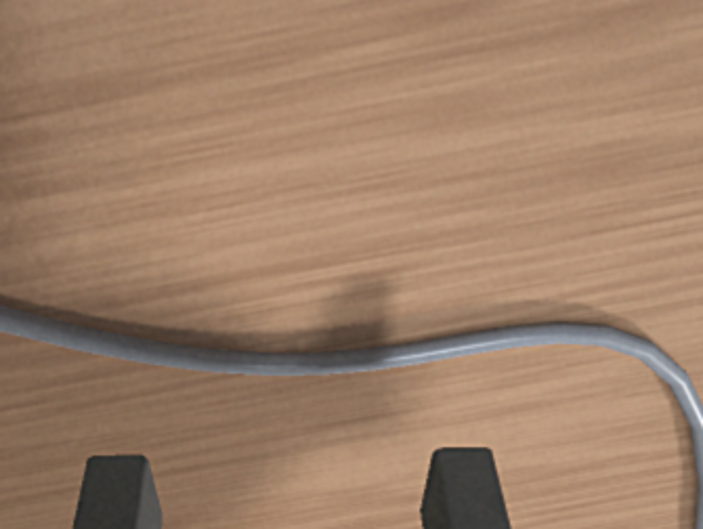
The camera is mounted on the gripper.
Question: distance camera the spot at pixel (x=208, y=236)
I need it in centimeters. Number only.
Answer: 15.3

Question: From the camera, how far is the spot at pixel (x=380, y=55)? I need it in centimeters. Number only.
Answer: 13.4

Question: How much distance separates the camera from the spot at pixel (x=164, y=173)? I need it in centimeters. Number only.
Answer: 14.2

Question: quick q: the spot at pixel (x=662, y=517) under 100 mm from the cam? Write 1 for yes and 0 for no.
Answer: 0

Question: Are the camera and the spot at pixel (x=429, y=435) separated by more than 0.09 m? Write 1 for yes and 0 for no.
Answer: 1

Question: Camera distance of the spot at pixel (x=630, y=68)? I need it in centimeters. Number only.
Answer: 14.3

